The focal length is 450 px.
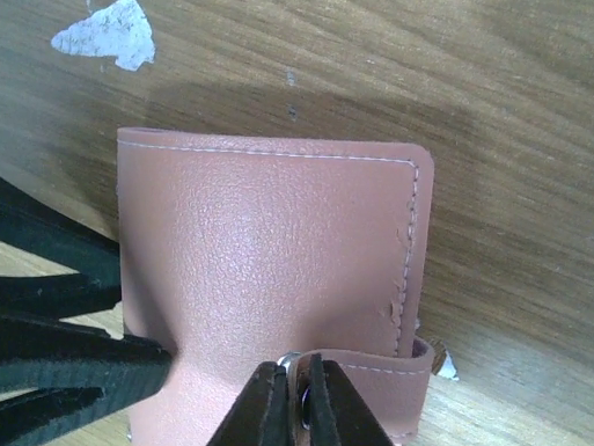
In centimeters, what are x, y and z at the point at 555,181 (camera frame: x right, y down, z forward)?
(5.6, -0.9, 9.8)

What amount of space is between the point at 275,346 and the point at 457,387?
50 millimetres

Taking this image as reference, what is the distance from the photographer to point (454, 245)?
0.107 metres

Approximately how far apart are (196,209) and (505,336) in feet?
0.260

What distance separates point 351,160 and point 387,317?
34 millimetres

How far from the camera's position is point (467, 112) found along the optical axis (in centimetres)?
10.0

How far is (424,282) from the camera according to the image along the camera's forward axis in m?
0.112

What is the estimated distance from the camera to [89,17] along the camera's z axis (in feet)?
0.408

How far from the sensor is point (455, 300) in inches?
4.33

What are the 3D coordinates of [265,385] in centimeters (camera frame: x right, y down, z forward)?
(-0.5, 2.8, 7.7)

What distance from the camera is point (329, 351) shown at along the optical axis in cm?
9.8

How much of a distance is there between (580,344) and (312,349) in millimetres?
62

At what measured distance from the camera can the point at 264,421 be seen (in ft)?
0.214

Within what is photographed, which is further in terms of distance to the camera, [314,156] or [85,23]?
[85,23]

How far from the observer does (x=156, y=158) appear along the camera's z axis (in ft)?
0.345

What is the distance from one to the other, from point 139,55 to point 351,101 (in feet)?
0.195

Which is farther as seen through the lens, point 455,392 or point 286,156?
point 455,392

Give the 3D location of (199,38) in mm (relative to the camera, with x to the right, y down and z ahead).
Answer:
(-25, -47, 116)

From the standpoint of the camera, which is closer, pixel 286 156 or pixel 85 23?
pixel 286 156

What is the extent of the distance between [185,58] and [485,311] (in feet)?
0.323

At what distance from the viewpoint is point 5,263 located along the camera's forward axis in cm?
15.6
